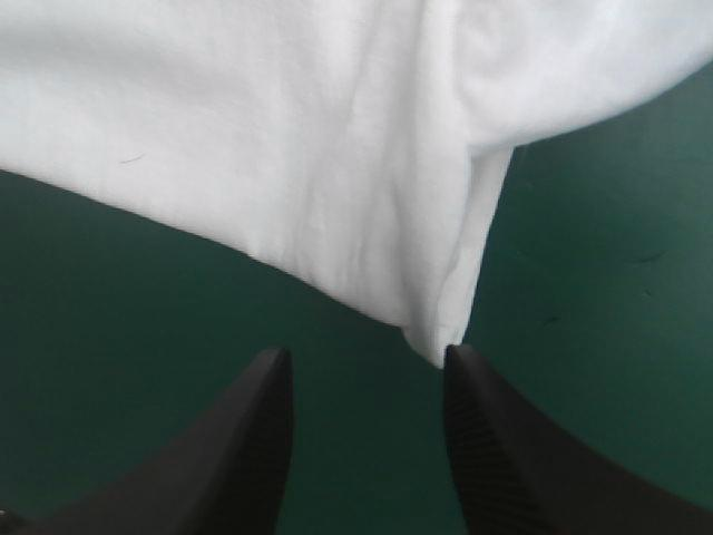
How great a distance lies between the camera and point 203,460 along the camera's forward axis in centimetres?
7.7

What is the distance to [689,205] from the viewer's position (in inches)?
5.78

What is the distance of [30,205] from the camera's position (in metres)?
0.21

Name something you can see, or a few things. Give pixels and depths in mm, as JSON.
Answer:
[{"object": "T-shirt", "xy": [280, 112], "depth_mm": 162}]

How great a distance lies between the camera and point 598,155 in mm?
149

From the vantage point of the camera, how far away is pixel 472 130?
13.5 centimetres

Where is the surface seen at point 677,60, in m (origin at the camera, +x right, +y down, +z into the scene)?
(0.069, -0.039, 0.119)

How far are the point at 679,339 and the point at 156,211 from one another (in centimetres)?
16.7

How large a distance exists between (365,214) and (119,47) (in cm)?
9.6

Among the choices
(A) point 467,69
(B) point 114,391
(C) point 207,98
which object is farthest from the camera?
(B) point 114,391

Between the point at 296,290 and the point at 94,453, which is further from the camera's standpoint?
the point at 94,453

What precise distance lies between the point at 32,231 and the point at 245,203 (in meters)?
0.10

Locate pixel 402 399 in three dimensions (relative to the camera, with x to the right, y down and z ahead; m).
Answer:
(0.016, 0.054, 0.188)

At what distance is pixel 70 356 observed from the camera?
8.83 inches

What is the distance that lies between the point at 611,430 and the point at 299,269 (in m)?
0.11

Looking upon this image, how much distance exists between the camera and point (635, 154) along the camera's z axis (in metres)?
0.15

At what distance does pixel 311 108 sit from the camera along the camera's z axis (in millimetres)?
156

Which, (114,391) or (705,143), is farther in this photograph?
(114,391)
